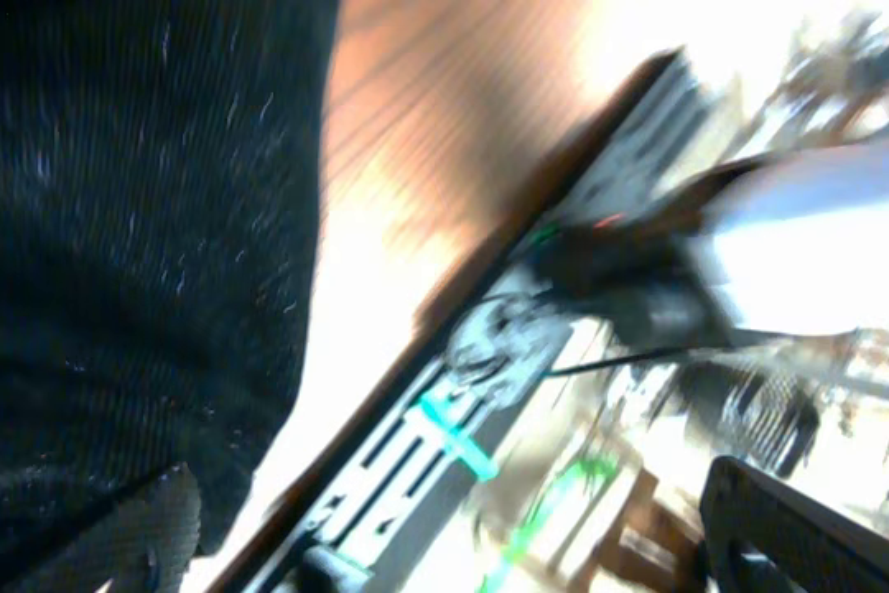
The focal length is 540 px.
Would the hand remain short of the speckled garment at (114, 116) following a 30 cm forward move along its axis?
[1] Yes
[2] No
2
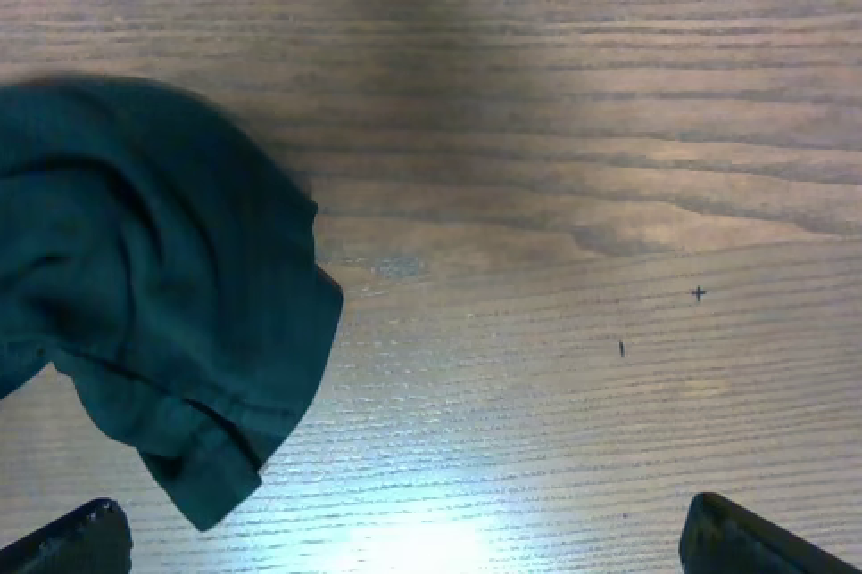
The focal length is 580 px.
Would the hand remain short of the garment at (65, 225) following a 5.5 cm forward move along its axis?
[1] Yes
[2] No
1
